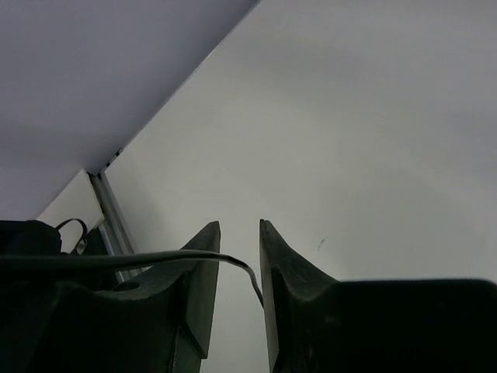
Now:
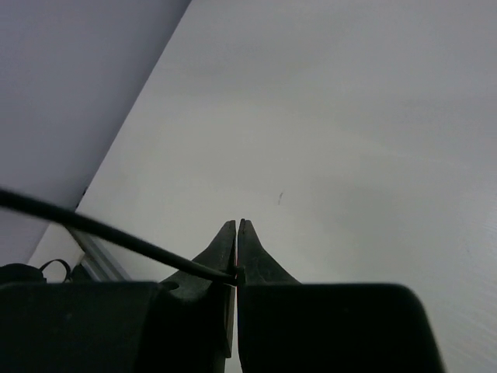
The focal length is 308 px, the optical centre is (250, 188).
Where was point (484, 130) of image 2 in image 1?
out of view
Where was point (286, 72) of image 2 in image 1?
[364, 102]
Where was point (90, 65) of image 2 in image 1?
[156, 26]
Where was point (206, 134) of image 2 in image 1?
[257, 139]
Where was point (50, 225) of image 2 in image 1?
[76, 177]
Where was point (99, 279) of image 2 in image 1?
[112, 252]
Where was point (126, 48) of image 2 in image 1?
[196, 16]
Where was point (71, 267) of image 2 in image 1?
[88, 229]
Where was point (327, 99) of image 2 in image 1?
[403, 151]
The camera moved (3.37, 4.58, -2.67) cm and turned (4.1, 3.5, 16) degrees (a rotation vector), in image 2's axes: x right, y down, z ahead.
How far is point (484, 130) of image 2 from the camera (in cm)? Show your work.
Match in image 1: out of view, so can't triangulate
Depth by eye ≈ 23.5 cm
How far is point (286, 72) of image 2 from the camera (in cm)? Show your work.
Match in image 1: (364, 102)
Lens distortion: small
Corrected for the turn = (364, 102) rotated by (-4.1, -3.5, -16) degrees = (317, 102)
Shift in x = 317 - 286 = 31 px
Pixels from centre = 317 - 250 = 67 px
Depth = (focal length * move right - pixels from centre * move ahead) / shift = (308 * 3.37 - 67 * (-2.67)) / 31 = (1037.96 - (-178.89)) / 31 = 1216.85 / 31 = 39.3 cm
